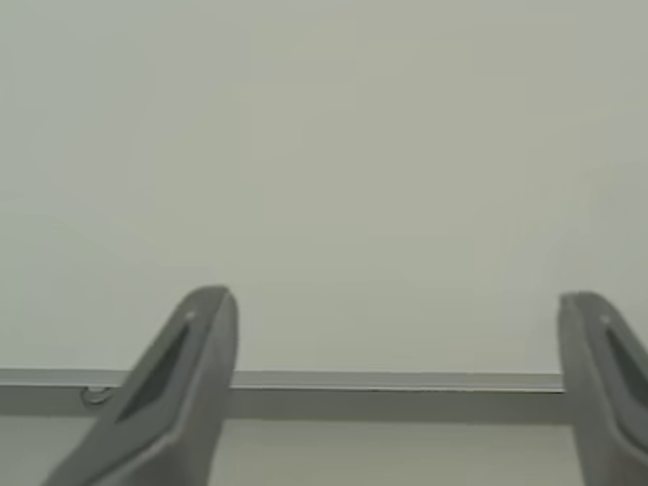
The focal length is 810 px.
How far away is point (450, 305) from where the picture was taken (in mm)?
626

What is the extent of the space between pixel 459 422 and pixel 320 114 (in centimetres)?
32.4

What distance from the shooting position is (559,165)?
0.549 meters

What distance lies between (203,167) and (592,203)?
0.917ft

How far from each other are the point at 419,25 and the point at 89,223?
299 millimetres

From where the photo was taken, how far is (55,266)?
66.7 cm

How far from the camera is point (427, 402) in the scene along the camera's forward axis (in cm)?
74.6

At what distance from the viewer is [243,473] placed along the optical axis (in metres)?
0.708

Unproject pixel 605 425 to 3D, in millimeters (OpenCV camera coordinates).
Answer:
(30, 20, 85)

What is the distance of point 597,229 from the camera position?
1.870ft

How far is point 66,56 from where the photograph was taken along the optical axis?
1.847 ft

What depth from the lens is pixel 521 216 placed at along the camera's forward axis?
575 millimetres

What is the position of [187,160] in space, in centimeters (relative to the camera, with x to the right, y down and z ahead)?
(-9.8, -5.9, 59.3)

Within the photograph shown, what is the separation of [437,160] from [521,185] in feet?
0.203

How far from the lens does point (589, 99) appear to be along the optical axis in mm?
521

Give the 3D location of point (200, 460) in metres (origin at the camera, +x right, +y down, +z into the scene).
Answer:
(-0.014, 0.024, 0.091)

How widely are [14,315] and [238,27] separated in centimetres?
33.8

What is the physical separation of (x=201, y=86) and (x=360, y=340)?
241 millimetres
